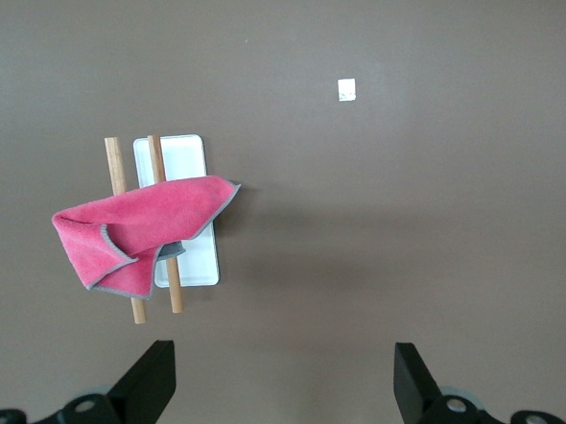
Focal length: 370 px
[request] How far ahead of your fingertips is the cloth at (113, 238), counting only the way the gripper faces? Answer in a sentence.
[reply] Ignoring sideways offset, the cloth is ahead of the fingertips along the gripper's pointing direction by 27.7 cm.
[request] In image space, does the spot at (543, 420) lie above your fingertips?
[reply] No.
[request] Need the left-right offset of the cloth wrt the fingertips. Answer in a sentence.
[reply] Taken left-right from the claw, the cloth is located 22.4 cm to the left.
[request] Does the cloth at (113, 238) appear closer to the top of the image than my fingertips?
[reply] Yes.
